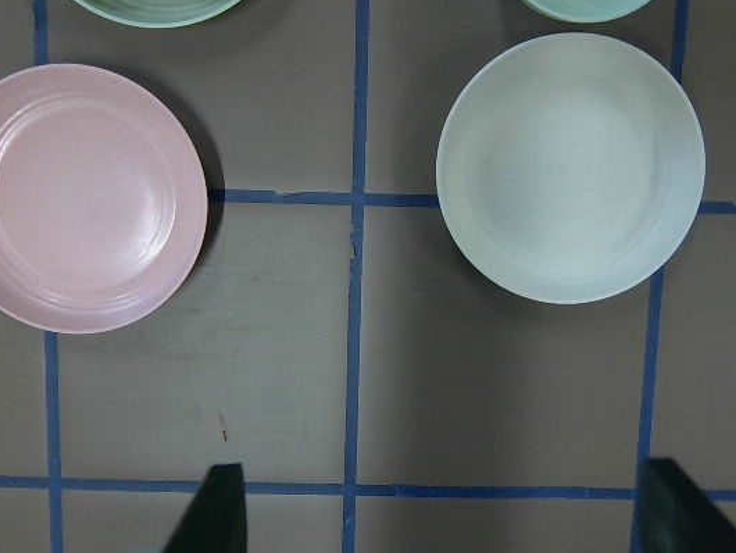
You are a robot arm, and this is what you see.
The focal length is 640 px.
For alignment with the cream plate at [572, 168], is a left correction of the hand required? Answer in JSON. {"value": false}
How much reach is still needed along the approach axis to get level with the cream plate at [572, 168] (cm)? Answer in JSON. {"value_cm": 35.1}
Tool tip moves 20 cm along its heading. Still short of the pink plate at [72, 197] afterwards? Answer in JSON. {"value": true}
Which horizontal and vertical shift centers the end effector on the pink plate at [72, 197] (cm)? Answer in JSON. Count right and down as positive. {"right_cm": -25.9, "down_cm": -5.5}
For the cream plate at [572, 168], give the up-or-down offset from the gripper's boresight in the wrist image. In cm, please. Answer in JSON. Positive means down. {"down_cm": -7.7}
